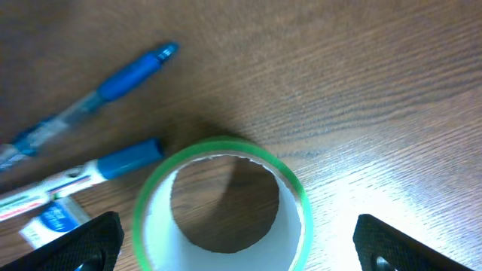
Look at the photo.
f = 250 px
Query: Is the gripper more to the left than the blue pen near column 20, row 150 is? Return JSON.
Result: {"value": false}
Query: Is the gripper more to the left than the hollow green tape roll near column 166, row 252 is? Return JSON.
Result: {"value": false}
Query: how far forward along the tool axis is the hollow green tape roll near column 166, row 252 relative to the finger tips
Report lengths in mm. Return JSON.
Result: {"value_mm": 24}
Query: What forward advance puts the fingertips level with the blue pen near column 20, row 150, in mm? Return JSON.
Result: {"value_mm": 63}
